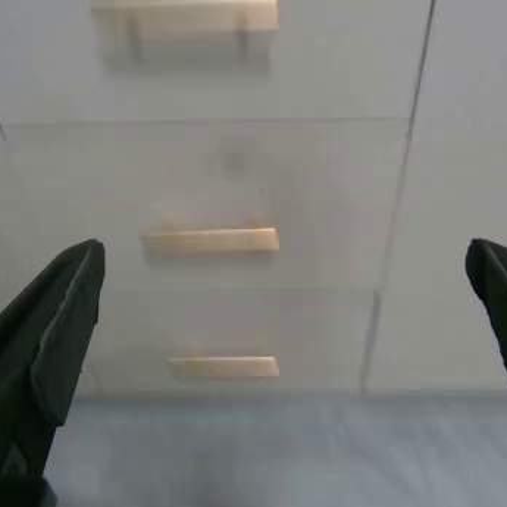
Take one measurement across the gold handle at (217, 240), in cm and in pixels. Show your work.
Actual size ≈ 14.2 cm
Opposite edges: (144, 243), (278, 239)
Size in the image = √((278 - 144)² + (243 - 239)²) = 134 px
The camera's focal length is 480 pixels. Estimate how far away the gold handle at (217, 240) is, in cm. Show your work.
Depth = focal length · actual size / size in the image = 480 · 14.2 / 134 = 50.9 cm
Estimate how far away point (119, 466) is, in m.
0.718
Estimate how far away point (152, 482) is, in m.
0.700
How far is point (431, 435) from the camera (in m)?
0.747
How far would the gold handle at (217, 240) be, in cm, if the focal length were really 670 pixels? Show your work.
Depth = focal length · actual size / size in the image = 670 · 14.2 / 134 = 71.0 cm
